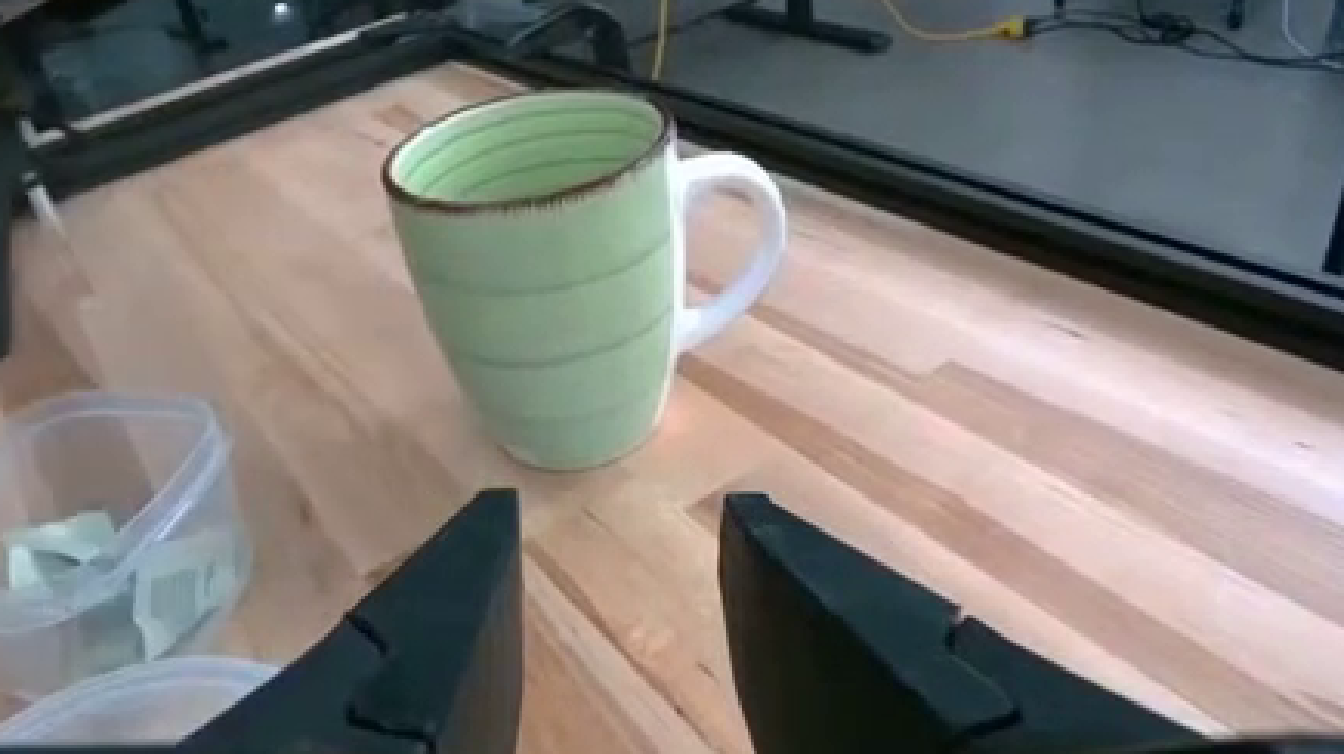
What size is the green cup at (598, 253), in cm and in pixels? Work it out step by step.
True size: about 11.6 cm
Opposite edges: (435, 335), (761, 172)
Size in the image = sqrt((761 - 435)^2 + (335 - 172)^2) = 364 px
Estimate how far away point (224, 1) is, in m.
3.572
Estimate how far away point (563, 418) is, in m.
0.317
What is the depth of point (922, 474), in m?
0.300
